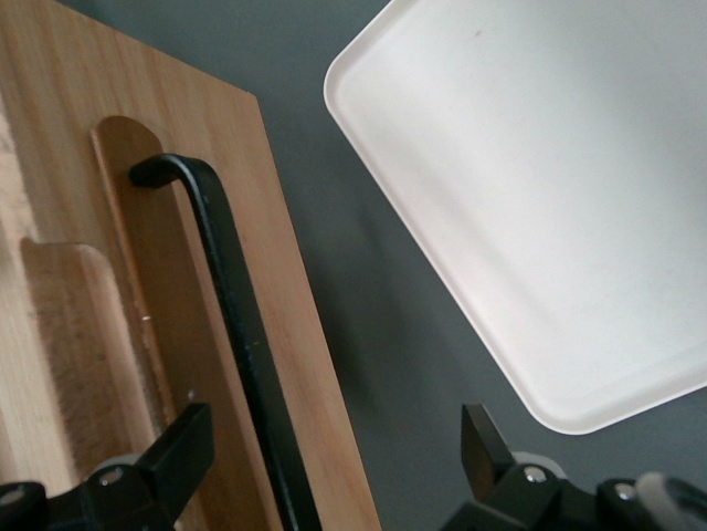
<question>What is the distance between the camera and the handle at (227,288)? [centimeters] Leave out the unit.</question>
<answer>12.5</answer>
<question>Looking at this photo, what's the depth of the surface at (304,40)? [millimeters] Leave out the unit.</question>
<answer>410</answer>
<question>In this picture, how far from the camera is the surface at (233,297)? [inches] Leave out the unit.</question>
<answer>4.9</answer>
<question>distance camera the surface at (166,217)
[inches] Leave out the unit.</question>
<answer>5.8</answer>
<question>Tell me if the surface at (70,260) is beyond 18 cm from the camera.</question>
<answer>No.</answer>
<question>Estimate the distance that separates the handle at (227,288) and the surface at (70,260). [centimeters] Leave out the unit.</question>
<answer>4.8</answer>
